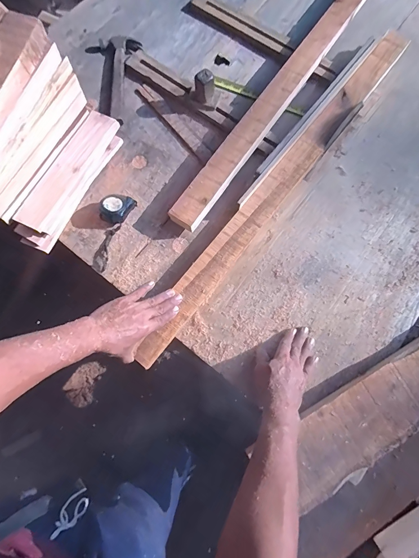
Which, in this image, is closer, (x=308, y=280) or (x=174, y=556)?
(x=308, y=280)

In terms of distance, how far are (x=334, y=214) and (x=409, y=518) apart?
68.9 centimetres

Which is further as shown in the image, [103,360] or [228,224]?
[103,360]

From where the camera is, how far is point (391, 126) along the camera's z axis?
78.0 cm

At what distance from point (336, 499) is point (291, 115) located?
90.8cm

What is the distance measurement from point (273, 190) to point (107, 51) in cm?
59.0

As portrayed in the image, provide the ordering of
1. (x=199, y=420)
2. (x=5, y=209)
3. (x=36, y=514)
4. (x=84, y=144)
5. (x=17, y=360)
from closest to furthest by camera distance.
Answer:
1. (x=17, y=360)
2. (x=36, y=514)
3. (x=5, y=209)
4. (x=84, y=144)
5. (x=199, y=420)

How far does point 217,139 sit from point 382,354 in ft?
1.933

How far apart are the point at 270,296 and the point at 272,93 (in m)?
0.477

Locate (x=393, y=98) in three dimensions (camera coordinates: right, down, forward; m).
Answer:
(0.470, -0.460, 0.809)

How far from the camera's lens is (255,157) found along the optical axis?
73.3 centimetres

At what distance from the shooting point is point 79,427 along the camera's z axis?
3.953ft

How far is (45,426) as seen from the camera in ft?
3.943

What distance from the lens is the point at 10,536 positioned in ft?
1.442

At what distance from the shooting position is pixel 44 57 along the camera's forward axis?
55.8 centimetres

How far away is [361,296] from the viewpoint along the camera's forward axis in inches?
25.49

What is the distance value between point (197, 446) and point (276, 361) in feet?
2.506

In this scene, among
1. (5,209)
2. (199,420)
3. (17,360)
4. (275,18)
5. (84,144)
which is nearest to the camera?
(17,360)

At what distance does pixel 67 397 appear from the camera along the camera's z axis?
48.21 inches

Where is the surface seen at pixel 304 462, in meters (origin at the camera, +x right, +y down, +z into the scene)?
(0.156, 0.300, 0.519)

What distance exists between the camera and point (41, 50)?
1.796 feet

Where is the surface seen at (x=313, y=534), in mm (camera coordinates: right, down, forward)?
(231, 566, 703)

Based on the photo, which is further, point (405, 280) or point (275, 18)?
point (275, 18)
